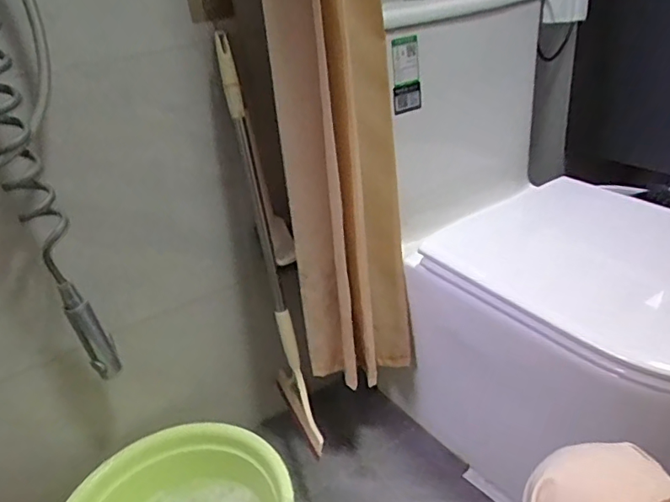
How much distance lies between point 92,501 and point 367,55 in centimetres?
76.9

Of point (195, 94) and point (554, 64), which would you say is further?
point (554, 64)

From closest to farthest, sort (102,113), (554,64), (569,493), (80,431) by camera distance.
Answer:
(569,493)
(102,113)
(80,431)
(554,64)

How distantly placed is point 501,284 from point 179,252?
2.179 ft

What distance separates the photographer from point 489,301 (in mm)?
673

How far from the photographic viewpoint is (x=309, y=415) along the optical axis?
0.87 meters

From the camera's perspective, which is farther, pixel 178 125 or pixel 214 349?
pixel 214 349

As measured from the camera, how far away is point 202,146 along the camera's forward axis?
0.82 meters

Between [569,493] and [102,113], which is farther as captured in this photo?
[102,113]

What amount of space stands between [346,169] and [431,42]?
0.25 meters

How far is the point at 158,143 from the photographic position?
78.4 cm

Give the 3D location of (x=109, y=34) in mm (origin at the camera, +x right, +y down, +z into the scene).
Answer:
(-295, -284, 671)

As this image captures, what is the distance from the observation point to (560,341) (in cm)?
59.9

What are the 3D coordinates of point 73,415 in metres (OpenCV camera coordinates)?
(-0.431, 0.272, 0.845)

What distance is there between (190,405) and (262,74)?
593 mm

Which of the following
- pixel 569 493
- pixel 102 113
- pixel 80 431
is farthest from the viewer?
pixel 80 431

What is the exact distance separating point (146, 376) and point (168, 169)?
0.35 meters

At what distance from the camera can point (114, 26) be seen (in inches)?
26.37

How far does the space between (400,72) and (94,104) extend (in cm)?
42.9

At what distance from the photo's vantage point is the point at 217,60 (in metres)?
0.74

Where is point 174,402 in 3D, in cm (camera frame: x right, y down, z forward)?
(-28.7, 27.1, 91.6)

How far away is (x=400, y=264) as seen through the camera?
820mm

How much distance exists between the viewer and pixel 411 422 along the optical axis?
1010 mm
